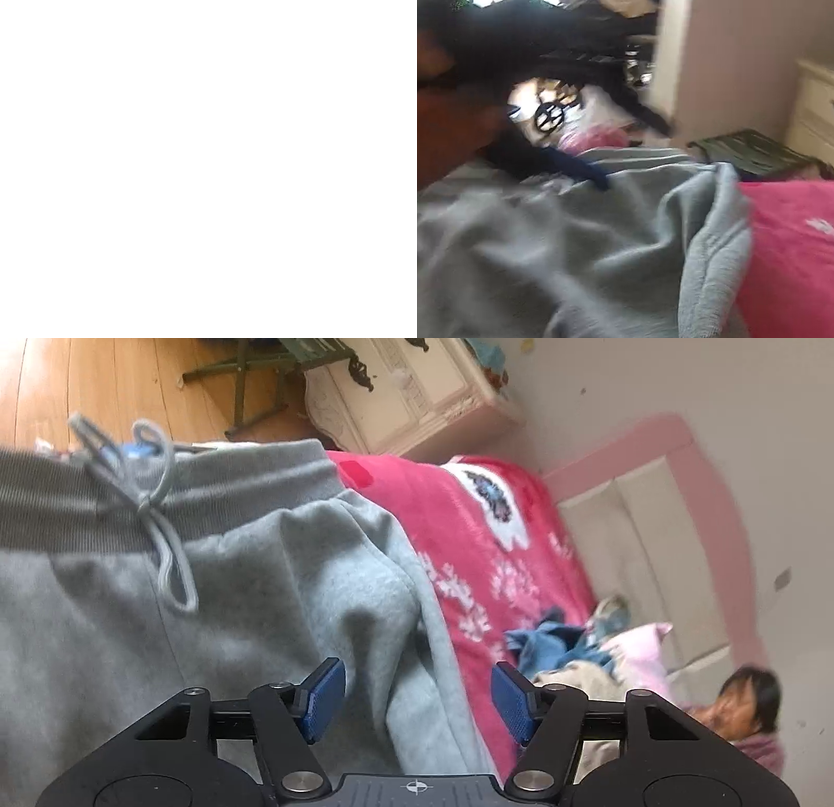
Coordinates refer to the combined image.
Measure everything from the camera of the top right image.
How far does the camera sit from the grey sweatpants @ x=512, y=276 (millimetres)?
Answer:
~299 mm
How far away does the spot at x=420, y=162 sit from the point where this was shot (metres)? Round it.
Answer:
~0.18 m
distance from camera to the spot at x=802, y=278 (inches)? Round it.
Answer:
~14 in
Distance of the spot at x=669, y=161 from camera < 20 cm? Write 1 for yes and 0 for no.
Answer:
0
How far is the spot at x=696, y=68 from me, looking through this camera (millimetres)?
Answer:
~1352 mm
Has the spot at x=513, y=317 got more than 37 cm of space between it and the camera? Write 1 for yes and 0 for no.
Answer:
0
